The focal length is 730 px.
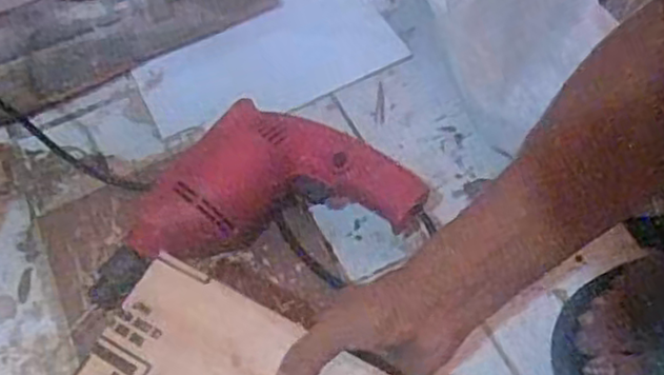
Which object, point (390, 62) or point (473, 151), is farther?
point (390, 62)

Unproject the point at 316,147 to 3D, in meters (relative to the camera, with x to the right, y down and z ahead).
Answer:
(-0.013, -0.032, 0.590)

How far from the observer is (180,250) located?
1.930 ft

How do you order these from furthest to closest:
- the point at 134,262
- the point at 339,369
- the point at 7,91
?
the point at 7,91, the point at 134,262, the point at 339,369

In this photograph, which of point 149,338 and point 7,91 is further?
point 7,91

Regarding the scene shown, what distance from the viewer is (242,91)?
2.380 feet

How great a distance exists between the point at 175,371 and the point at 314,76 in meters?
0.359

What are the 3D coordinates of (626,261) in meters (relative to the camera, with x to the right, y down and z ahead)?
(0.222, 0.056, 0.551)

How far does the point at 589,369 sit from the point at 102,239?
402mm

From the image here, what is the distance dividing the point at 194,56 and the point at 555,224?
17.95 inches

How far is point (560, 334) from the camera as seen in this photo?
0.533m

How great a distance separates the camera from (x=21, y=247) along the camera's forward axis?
653 mm

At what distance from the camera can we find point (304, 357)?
448 millimetres

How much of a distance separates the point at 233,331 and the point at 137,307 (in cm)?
6.9

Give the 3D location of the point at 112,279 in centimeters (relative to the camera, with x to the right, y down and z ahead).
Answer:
(-17.3, 7.2, 57.5)

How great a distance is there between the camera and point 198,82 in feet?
2.423

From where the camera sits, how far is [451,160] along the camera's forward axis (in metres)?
0.656

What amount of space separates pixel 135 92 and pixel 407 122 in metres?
0.279

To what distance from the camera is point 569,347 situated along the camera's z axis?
0.523 meters

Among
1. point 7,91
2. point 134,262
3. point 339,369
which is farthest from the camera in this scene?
point 7,91

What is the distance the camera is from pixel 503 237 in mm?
427

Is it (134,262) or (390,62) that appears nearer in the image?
(134,262)

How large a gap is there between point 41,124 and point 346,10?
1.097ft
